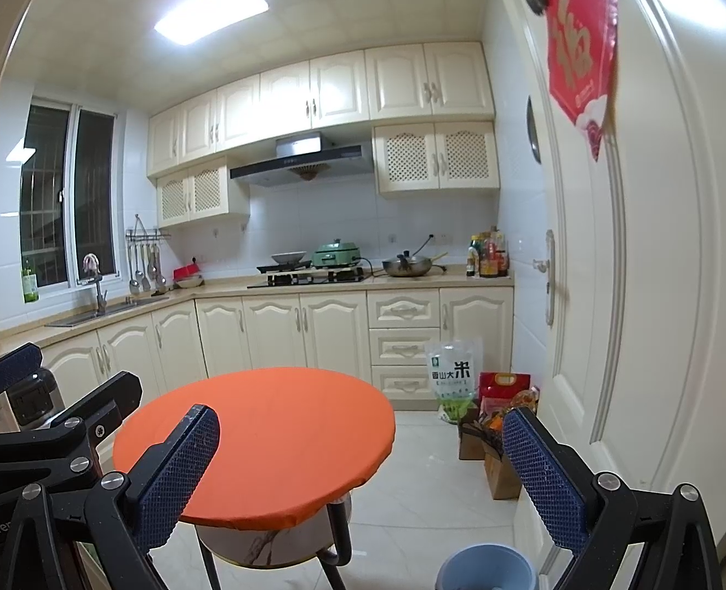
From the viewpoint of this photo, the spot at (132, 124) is 222.1 cm away.
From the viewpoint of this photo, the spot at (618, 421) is 37.8 cm away.
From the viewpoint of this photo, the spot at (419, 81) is 192.8 cm away.
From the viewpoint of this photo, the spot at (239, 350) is 222.5 cm away.
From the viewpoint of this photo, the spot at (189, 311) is 218.4 cm away.
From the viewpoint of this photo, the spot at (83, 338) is 130.0 cm away.
